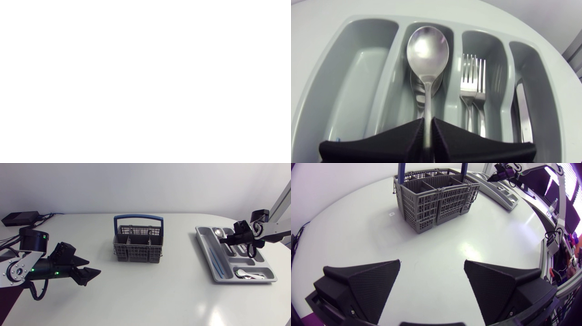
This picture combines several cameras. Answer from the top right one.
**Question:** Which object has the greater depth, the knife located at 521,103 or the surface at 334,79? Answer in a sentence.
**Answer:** Of the knife located at 521,103 and the surface at 334,79, the one sitting further away is the knife located at 521,103.

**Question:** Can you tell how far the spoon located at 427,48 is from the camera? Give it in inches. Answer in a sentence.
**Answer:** Looking through the camera, the spoon located at 427,48 is about 5.3 inches away.

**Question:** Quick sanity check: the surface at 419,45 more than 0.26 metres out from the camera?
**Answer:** nope

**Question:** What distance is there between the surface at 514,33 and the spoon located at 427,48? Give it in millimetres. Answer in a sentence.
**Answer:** distance from the surface at 514,33 to the spoon located at 427,48 is roughly 262 millimetres

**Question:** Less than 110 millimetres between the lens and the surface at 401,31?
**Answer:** nope

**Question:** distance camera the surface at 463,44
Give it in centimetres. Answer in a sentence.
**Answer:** The z-distance from the camera to the surface at 463,44 is 18.3 centimetres.

